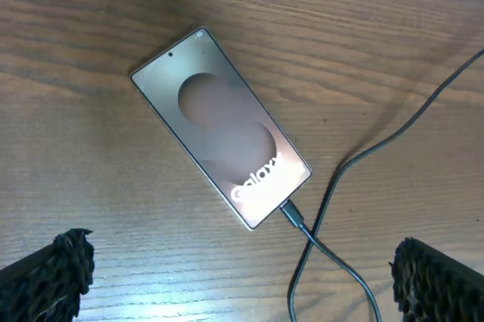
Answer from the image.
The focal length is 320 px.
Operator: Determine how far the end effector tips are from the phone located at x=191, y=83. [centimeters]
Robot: Around 19.4 cm.
